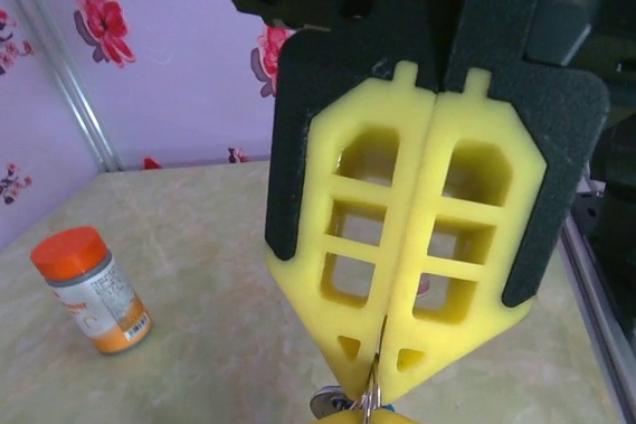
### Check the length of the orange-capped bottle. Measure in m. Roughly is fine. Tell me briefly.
Around 0.11 metres, longest side.

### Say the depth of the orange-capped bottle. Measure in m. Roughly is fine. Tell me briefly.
Close to 0.36 metres.

